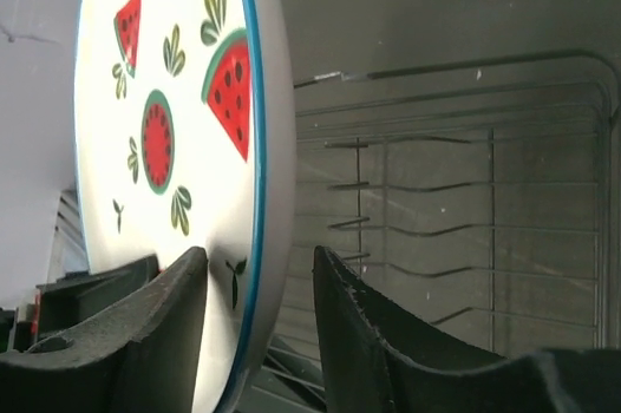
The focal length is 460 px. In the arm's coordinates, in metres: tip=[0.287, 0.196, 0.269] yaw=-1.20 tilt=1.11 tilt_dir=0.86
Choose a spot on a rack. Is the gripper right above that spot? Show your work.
Rack: pixel (461, 224)
Going straight down, the gripper lands at: (259, 255)
Error right in the image ≈ -0.028 m, after correcting for the viewing angle (in raw pixels, the point is right of the landing spot)
Error up in the image ≈ 0.005 m
Image right, in the arm's axes = (cos(yaw), sin(yaw)) = (cos(-1.20), sin(-1.20)) = (0.362, -0.932)
Image up, in the arm's axes = (-sin(yaw), cos(yaw)) = (0.932, 0.362)
Move = error right * image right + error up * image up = -0.028 * (0.362, -0.932) + 0.005 * (0.932, 0.362) = (-0.005, 0.028) m
New position = tip + move = (0.287, 0.196) + (-0.005, 0.028) = (0.282, 0.224) m
Distance to move = sqrt((-0.005)^2 + 0.028^2) = 0.028 m
Lined up (within 0.02 m)? 0.028 >= 0.02, so no
